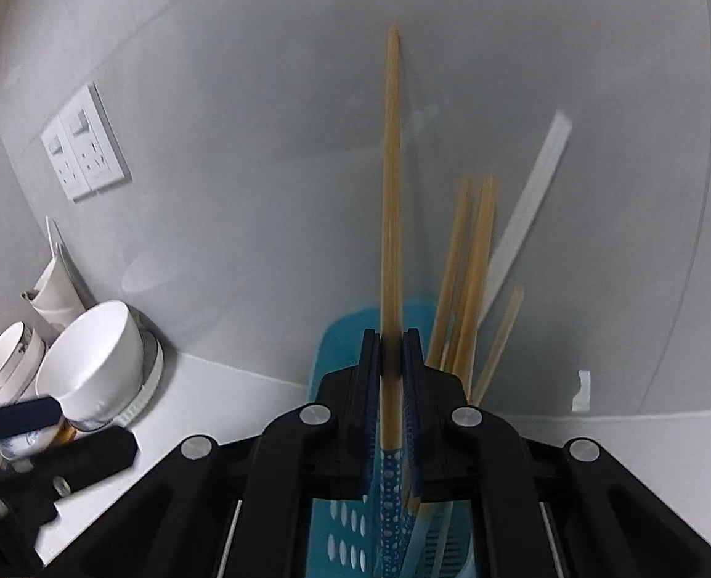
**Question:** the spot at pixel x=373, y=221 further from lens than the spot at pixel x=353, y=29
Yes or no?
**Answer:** Yes.

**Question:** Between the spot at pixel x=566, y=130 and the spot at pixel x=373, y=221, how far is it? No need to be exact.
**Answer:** 108 mm.

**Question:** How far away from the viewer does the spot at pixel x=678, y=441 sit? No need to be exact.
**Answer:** 188 mm.

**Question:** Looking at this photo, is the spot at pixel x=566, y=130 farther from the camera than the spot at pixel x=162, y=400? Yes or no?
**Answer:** No.

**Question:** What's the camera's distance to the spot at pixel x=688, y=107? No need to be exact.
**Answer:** 93 mm.

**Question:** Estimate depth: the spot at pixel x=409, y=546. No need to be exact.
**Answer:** 168 mm.

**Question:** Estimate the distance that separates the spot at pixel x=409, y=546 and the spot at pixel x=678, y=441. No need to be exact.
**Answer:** 210 mm.

